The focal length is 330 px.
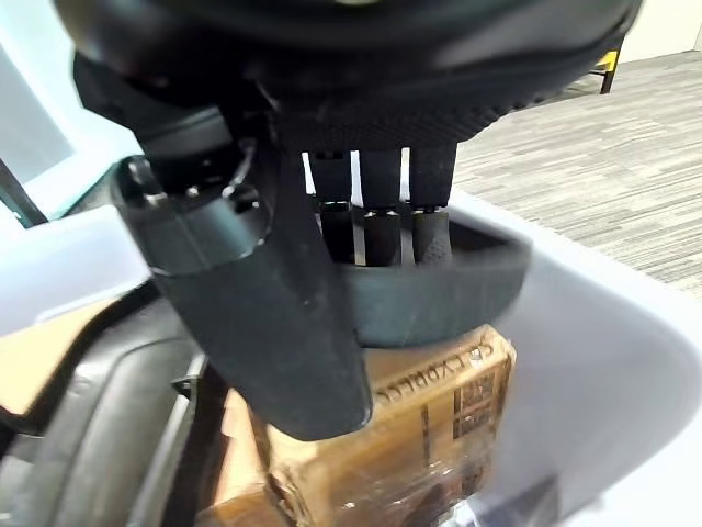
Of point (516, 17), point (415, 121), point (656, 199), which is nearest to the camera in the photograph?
point (516, 17)

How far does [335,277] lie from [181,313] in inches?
1.27

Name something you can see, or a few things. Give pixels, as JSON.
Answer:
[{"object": "wrapped carton", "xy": [439, 406]}]

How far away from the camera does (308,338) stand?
0.235 feet

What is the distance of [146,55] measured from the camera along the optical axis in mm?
46

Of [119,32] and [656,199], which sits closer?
[119,32]

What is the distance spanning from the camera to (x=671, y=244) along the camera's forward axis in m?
0.856

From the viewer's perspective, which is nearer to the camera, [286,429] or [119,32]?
[119,32]

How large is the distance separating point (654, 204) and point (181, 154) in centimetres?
134.5

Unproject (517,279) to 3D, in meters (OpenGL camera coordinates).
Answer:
(0.051, -0.002, -0.101)

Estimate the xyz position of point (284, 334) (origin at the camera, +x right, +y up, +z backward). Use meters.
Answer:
(-0.014, -0.012, -0.069)

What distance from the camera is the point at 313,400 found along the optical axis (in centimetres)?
8.0

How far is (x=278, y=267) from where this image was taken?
0.203ft

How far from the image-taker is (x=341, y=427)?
0.090 metres

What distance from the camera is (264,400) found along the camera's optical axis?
77 mm

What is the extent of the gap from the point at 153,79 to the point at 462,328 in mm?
95

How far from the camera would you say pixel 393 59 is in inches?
2.01
